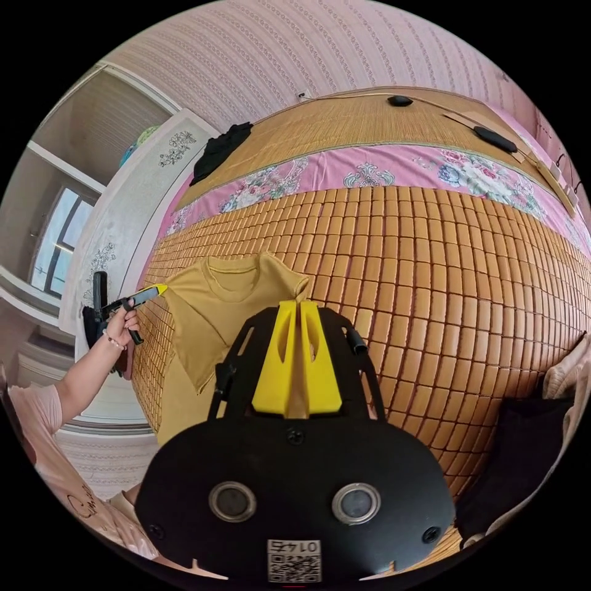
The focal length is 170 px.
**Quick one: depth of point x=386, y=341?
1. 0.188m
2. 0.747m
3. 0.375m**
1. 0.188m

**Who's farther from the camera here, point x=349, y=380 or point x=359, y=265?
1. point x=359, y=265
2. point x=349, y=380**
1. point x=359, y=265

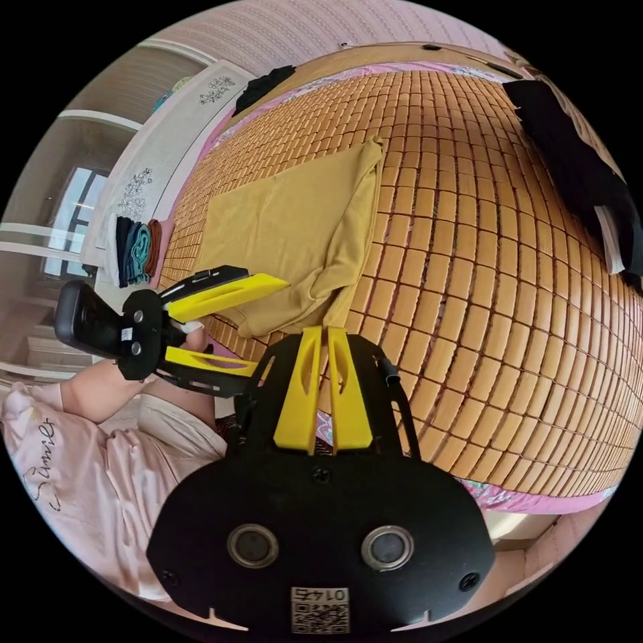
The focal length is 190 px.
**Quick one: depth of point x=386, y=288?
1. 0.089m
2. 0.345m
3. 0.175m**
3. 0.175m

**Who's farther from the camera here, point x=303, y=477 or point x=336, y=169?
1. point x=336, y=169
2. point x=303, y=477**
1. point x=336, y=169

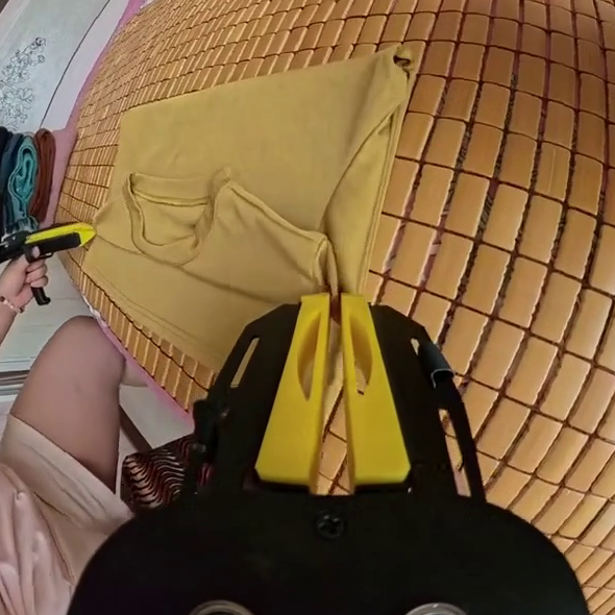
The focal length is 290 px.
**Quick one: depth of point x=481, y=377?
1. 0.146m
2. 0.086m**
1. 0.146m

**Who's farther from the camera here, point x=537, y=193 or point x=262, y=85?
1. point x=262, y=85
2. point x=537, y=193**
1. point x=262, y=85

